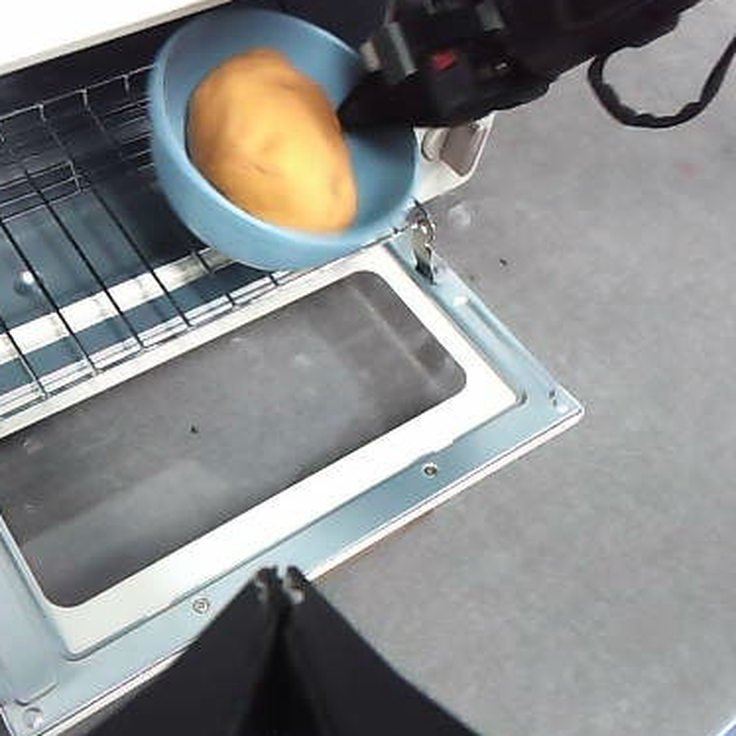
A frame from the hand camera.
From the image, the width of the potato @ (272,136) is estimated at 0.092 metres.
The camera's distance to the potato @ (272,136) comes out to 0.390 metres.
